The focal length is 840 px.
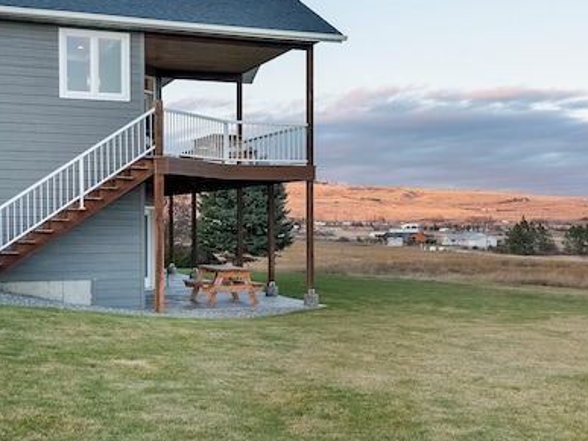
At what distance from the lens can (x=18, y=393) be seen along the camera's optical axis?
794 cm

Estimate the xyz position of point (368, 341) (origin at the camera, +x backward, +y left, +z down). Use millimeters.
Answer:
(-13074, -1161, 1883)

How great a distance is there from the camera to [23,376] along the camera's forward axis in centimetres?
856

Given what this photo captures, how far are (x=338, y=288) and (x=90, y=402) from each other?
1635 cm

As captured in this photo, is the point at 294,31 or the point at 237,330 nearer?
the point at 237,330

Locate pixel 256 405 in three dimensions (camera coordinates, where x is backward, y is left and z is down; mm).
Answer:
(-8324, 371, 1817)

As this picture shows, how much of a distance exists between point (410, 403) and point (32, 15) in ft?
36.6

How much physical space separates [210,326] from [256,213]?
19.4 metres

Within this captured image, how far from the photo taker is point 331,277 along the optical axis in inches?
1137

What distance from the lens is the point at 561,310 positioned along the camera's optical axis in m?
19.6

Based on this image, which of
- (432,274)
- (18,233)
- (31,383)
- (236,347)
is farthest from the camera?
(432,274)

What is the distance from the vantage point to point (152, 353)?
420 inches

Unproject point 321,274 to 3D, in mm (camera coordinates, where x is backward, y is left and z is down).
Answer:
(-31063, -1014, 1989)

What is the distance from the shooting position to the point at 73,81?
1679 centimetres

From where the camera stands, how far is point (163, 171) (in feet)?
52.0

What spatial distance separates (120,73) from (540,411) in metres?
11.5

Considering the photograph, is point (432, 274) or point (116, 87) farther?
point (432, 274)

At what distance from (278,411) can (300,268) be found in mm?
30098

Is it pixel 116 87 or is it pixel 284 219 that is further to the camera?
pixel 284 219

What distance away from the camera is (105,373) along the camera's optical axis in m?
9.19

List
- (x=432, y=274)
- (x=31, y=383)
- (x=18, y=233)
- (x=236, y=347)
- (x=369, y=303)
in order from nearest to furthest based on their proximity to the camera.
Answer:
(x=31, y=383) < (x=236, y=347) < (x=18, y=233) < (x=369, y=303) < (x=432, y=274)

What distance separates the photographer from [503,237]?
142ft

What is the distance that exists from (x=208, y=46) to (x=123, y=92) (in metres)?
2.26
